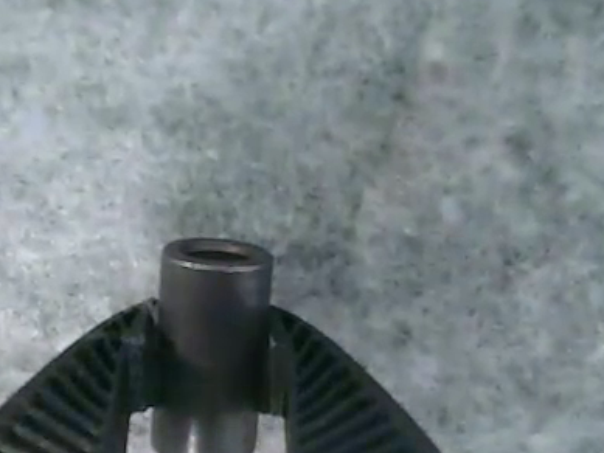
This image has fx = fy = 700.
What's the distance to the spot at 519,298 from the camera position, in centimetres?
It's about 13.4 centimetres away.

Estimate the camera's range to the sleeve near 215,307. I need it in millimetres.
Roughly 111 millimetres from the viewpoint.

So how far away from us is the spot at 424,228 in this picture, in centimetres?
The spot at 424,228 sits about 13.1 centimetres away.

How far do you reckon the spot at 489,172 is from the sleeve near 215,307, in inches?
I'd say 2.2 inches.

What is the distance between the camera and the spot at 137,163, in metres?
Around 0.127 metres.

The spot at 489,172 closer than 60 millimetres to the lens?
No.

